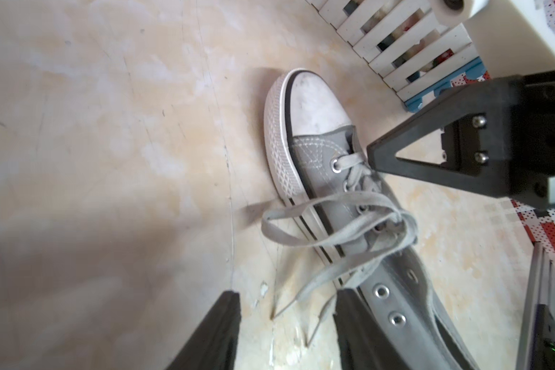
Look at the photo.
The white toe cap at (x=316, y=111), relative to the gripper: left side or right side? right
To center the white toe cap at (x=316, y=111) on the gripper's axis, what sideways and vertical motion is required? 2.2 centimetres right / 4.5 centimetres up
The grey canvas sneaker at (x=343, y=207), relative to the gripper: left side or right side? right
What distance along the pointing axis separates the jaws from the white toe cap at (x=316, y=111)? 10.4 centimetres
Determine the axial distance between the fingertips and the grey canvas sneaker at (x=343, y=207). 6.5 centimetres
